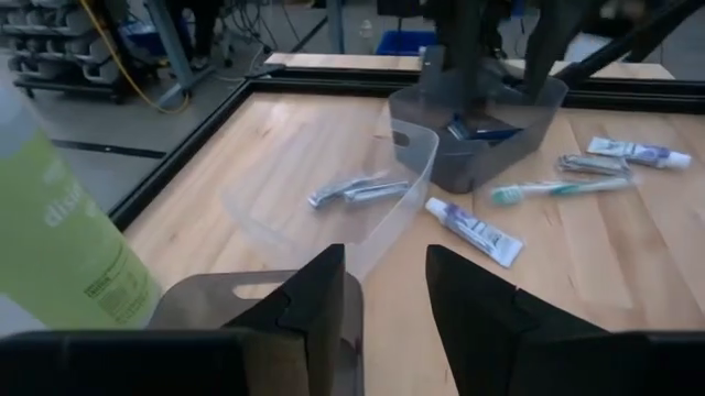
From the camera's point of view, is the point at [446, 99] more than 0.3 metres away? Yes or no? Yes
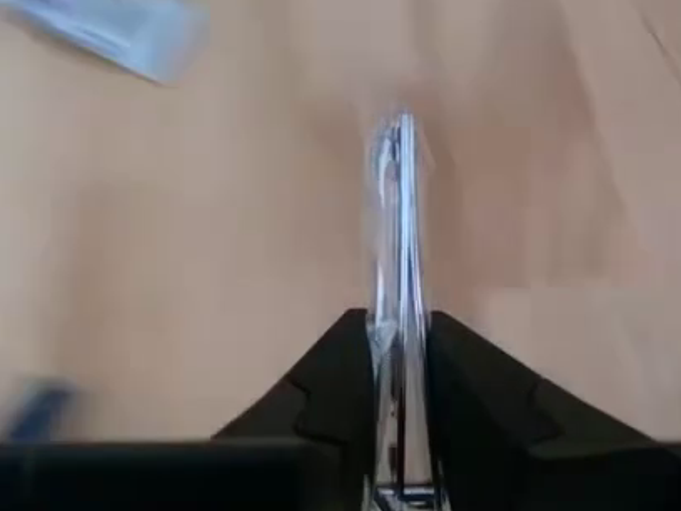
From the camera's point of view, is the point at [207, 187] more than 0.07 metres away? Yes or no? Yes
